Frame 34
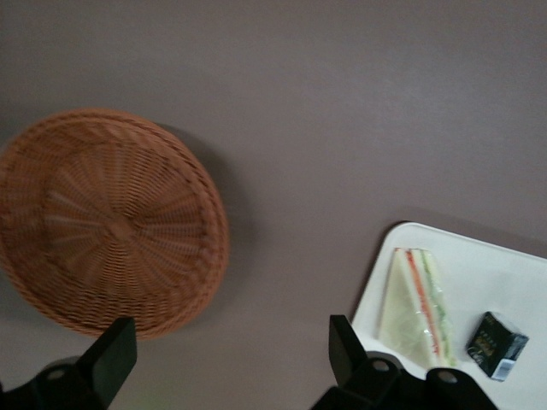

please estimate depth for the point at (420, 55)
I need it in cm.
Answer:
38.8 cm
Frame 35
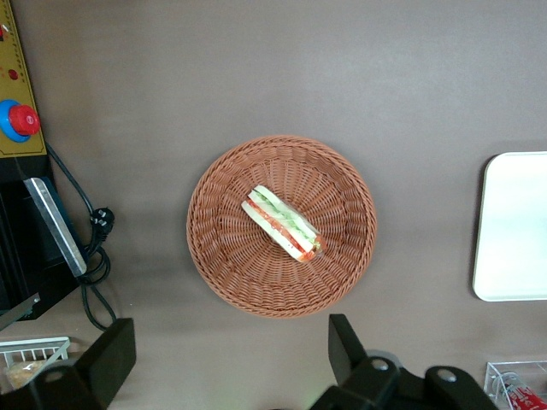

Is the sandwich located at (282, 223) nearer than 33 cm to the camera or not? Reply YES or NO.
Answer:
NO
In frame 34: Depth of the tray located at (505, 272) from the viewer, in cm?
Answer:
45.4 cm
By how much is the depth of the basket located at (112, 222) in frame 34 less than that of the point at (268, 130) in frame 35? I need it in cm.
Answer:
9.7 cm
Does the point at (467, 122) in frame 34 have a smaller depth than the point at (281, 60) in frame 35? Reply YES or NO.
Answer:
YES
